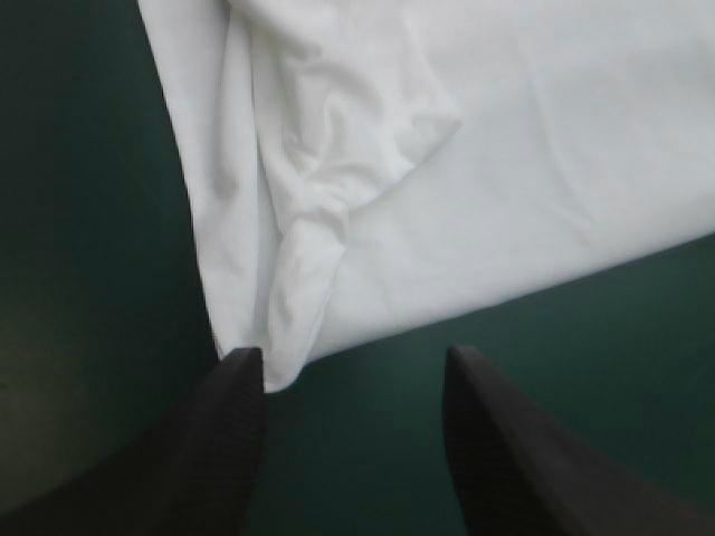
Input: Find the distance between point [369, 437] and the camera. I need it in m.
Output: 0.21
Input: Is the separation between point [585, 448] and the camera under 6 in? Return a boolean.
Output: true
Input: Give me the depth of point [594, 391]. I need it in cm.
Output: 23
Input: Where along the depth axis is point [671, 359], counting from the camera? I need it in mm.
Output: 233
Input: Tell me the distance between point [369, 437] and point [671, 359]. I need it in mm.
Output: 131
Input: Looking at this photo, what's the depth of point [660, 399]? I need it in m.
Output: 0.23
